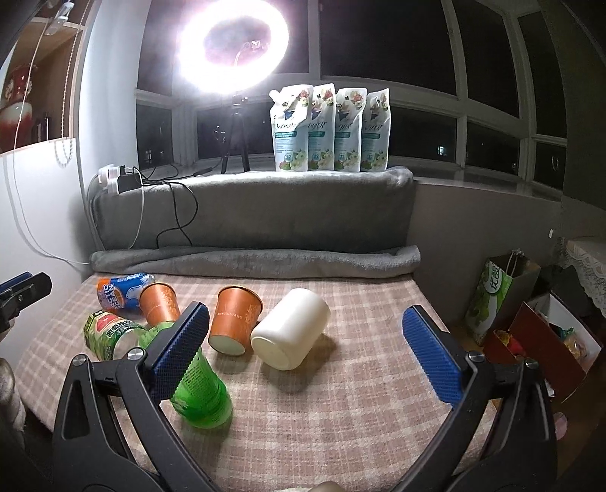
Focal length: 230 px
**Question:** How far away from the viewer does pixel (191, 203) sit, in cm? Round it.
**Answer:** 46 centimetres

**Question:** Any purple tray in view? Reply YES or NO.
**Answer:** NO

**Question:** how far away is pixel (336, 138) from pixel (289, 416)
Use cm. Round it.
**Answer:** 56 centimetres

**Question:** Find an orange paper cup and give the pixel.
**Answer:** (235, 320)

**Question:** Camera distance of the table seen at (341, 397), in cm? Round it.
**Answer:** 22 centimetres

